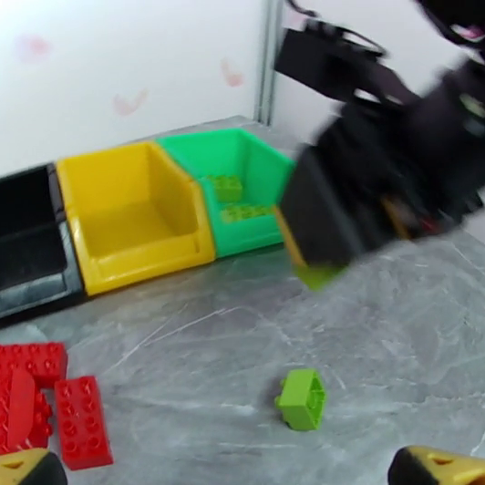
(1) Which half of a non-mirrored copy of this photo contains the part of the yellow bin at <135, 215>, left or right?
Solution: left
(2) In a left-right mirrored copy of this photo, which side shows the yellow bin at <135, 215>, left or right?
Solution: right
